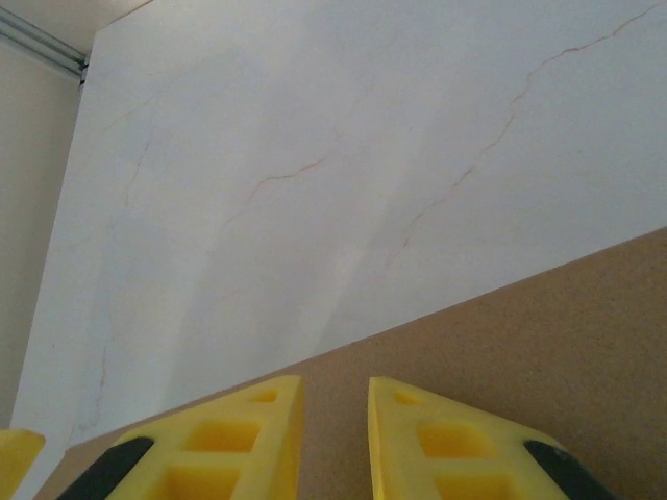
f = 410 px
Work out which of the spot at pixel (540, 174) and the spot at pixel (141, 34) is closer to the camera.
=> the spot at pixel (540, 174)
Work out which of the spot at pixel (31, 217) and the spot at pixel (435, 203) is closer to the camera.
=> the spot at pixel (435, 203)
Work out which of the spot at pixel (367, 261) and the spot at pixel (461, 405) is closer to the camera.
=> the spot at pixel (461, 405)
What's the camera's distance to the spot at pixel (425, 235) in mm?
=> around 285 mm
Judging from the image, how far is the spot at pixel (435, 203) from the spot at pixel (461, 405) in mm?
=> around 224 mm
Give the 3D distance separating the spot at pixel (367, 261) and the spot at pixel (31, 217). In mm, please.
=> around 614 mm
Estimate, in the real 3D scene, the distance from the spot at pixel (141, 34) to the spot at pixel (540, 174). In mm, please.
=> around 563 mm
